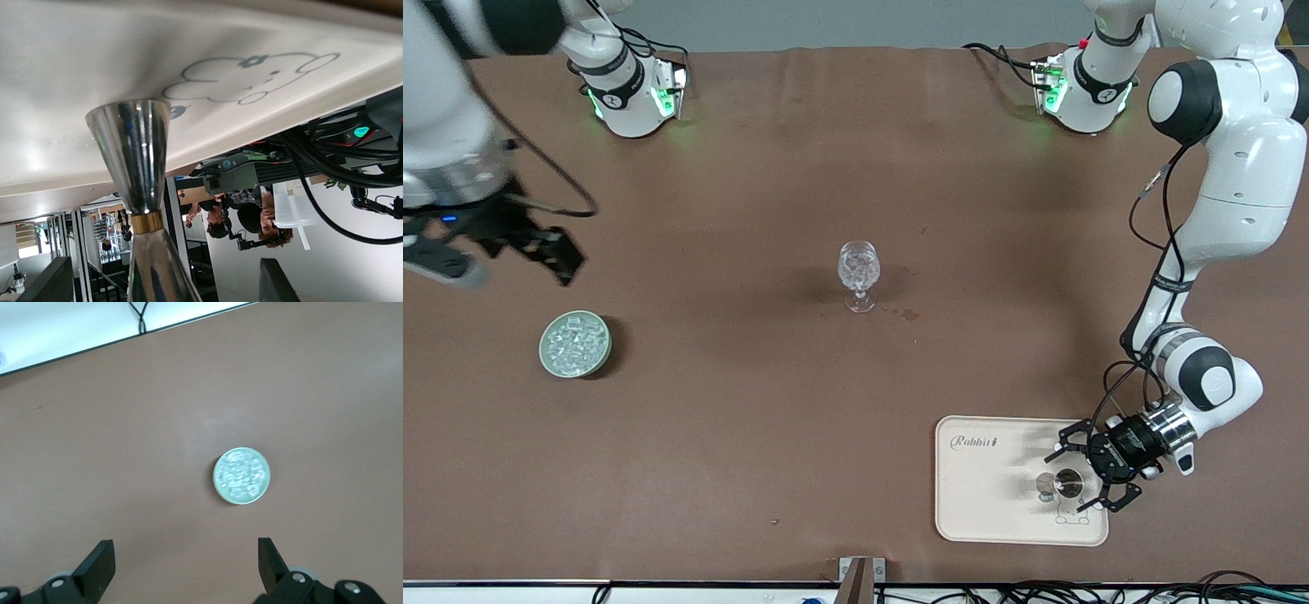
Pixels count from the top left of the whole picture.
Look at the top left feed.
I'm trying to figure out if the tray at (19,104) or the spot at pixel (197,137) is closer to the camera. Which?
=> The tray at (19,104)
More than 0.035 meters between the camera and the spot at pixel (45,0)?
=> Yes
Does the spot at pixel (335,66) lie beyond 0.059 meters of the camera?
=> Yes
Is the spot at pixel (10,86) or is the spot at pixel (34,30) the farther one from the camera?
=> The spot at pixel (10,86)
